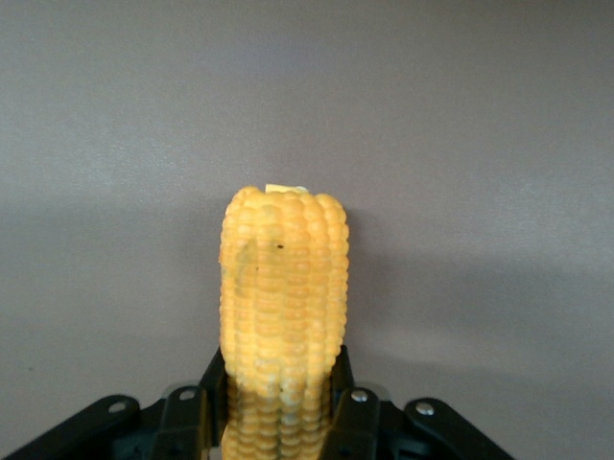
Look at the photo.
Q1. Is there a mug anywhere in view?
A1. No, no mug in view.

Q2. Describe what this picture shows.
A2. A piece of yellow corn on the cob sits between two black gripper fingers against a plain grey surface.

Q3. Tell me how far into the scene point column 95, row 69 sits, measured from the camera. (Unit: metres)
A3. 0.169m

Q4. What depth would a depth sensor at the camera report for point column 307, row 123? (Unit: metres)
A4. 0.165m

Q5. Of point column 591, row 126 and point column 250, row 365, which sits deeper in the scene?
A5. point column 591, row 126

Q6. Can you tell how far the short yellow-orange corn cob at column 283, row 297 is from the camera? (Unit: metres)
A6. 0.126m

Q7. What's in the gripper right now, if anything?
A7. The gripper has a yellow corn cob between its black fingers.

